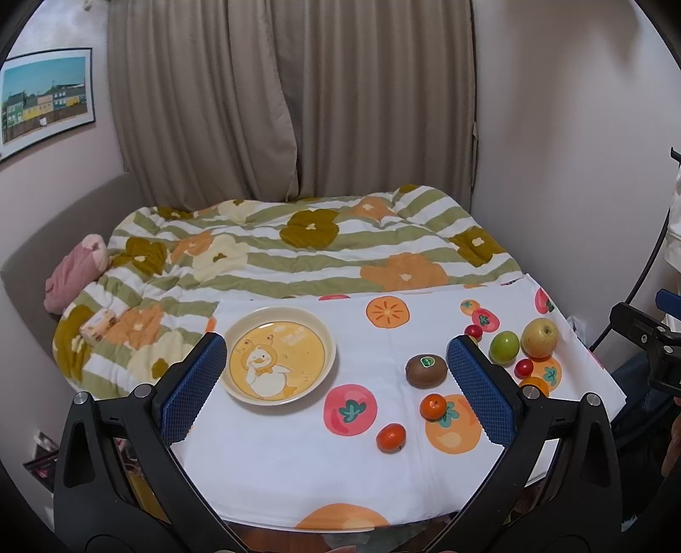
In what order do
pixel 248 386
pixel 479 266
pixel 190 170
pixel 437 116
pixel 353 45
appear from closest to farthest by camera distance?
pixel 248 386 < pixel 479 266 < pixel 353 45 < pixel 437 116 < pixel 190 170

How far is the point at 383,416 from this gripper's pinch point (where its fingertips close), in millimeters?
264

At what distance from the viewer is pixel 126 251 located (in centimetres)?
92.0

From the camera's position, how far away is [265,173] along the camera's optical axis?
1258 millimetres

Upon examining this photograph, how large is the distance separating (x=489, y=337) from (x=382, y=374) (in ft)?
0.692

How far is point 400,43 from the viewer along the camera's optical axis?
3.211ft

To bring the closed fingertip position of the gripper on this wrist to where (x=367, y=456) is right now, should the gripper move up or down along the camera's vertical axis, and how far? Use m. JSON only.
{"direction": "down", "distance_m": 0.214}

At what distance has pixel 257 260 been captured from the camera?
0.939 m

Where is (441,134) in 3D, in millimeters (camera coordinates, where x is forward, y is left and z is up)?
(1272, -578, 711)

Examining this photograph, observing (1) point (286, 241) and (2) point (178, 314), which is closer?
(2) point (178, 314)

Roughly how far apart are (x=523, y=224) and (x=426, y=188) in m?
0.511

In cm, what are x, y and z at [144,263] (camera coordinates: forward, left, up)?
(89.6, 83.1, -1.1)

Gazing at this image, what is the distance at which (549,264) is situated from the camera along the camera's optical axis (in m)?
0.823

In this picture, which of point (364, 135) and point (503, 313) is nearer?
point (503, 313)

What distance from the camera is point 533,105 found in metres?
0.726

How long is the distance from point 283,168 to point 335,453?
3.952 ft

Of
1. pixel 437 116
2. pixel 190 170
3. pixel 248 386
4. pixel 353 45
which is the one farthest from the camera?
pixel 190 170

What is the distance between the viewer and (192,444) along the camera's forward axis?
263 millimetres

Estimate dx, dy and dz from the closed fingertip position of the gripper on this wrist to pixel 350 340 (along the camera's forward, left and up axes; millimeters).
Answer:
(300, -20, -101)

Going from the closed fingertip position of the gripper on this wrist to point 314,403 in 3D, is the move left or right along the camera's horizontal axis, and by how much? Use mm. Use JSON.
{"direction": "left", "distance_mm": 34}

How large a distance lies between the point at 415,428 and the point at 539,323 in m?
0.273

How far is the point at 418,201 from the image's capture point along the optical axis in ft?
3.909

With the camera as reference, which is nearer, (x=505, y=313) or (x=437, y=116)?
(x=505, y=313)

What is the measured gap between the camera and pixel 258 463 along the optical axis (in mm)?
253

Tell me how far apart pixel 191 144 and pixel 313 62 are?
799 mm

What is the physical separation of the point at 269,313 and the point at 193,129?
4.112 feet

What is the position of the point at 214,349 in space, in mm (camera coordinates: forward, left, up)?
(98, 53, -38)
